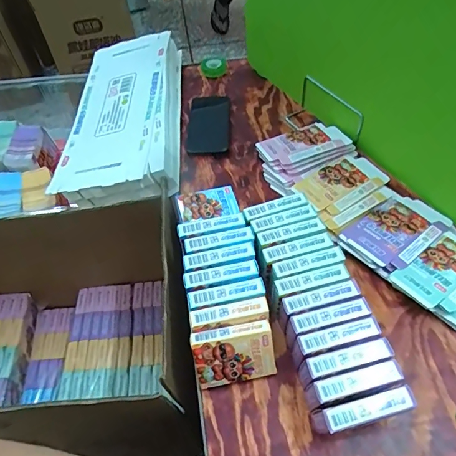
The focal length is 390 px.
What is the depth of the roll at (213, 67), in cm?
86.7
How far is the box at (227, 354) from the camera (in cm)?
44.8
